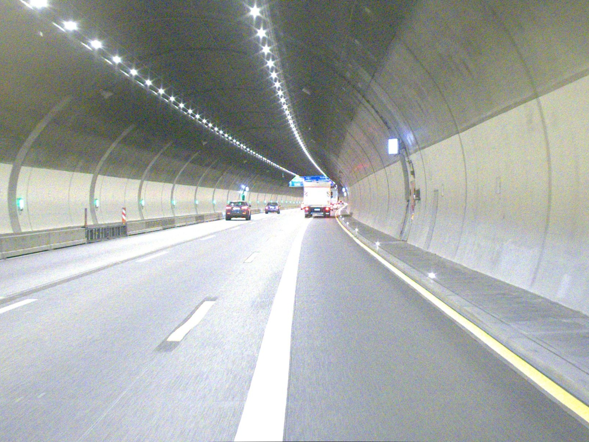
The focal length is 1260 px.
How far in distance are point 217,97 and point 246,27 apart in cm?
3190

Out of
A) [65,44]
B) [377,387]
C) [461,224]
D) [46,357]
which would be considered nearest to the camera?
[377,387]

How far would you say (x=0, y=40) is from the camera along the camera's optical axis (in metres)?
39.7

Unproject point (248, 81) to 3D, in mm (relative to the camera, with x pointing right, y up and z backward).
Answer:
(-2578, 7800, -70904)

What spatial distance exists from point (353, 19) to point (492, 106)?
9.73m

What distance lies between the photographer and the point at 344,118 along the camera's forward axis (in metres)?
70.1

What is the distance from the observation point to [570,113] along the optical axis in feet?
58.9

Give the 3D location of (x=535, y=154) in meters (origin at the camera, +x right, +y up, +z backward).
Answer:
(4.06, 1.11, -21.17)

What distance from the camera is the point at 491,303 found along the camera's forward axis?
18.2 meters

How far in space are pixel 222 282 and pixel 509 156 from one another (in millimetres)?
5943

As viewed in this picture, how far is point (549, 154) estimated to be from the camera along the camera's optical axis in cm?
1999

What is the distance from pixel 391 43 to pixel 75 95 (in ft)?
84.6

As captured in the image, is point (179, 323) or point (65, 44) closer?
point (179, 323)

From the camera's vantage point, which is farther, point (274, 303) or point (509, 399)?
point (274, 303)

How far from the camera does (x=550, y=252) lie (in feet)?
63.8

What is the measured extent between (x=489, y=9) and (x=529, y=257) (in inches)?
165

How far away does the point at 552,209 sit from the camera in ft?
65.0

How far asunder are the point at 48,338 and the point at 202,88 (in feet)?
195

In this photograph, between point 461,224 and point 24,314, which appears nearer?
point 24,314

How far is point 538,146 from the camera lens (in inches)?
821

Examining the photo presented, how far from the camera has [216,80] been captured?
70180mm

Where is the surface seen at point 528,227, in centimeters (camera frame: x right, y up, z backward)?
(405, -11, -2182)

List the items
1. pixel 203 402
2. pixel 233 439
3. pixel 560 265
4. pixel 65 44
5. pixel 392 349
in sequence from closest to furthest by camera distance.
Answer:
pixel 233 439, pixel 203 402, pixel 392 349, pixel 560 265, pixel 65 44
